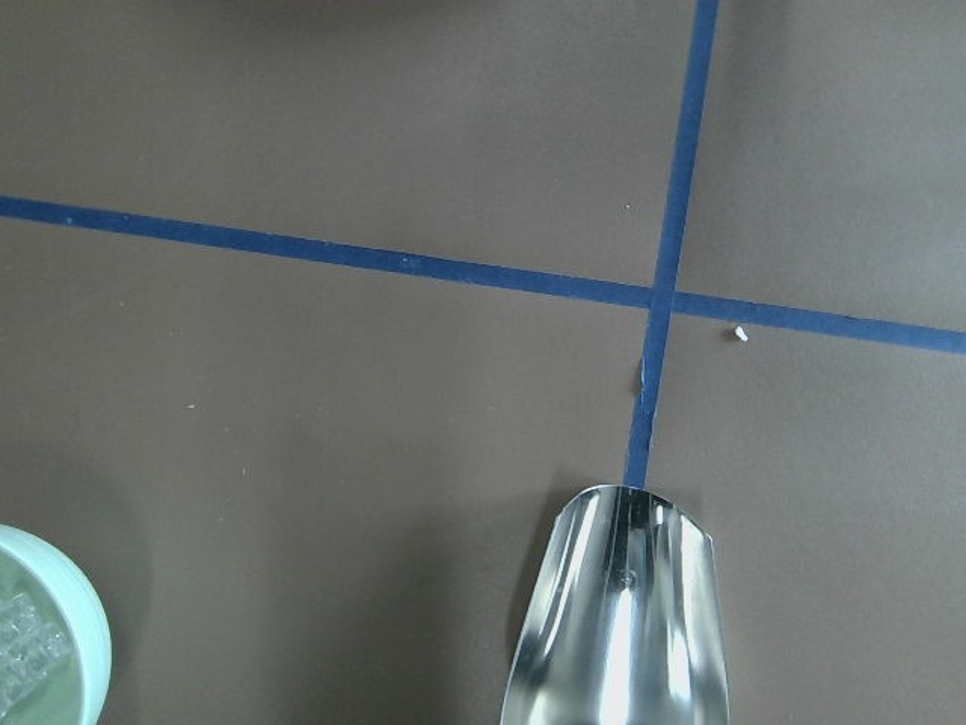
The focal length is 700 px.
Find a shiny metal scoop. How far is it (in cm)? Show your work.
Location: (619, 648)
Opposite edges: (530, 604), (717, 604)
Size in pixels = 717 - 530 = 187 px
Actual size ≈ 8.5 cm
Distance from the camera = focal length * actual size / size in pixels = 700 * 8.5 / 187 = 31.8 cm
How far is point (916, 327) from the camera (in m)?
0.323
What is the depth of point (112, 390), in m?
0.337
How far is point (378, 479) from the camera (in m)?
0.333
